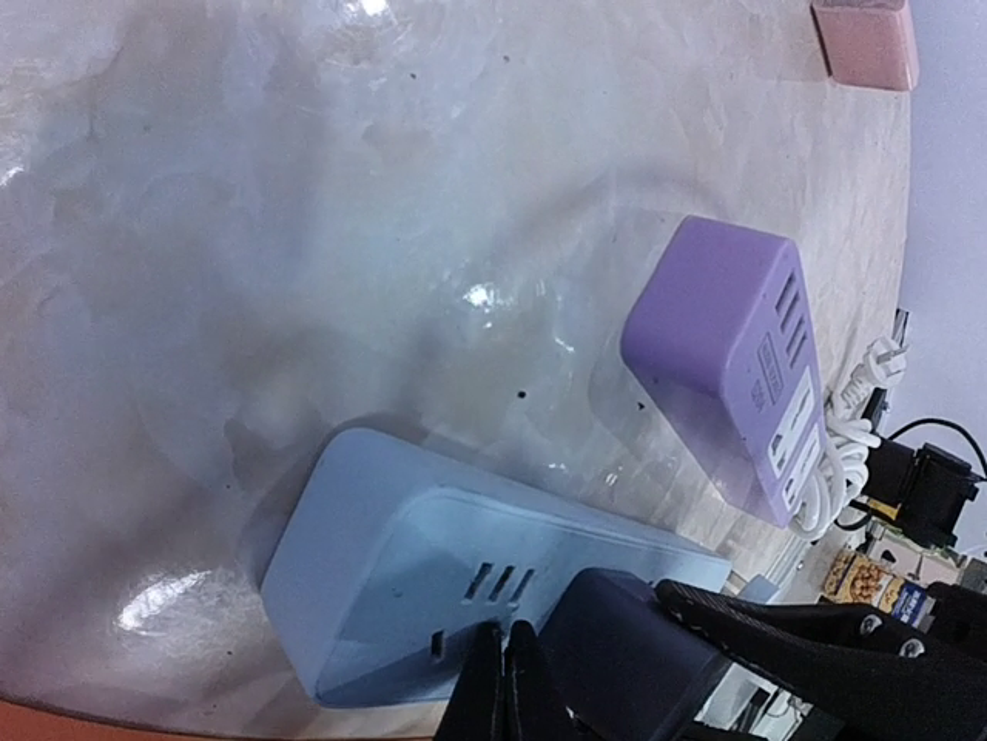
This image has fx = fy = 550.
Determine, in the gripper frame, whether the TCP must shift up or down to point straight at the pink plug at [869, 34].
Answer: Up
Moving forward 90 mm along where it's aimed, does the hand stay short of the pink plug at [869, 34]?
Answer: Yes
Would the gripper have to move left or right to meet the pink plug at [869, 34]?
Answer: right
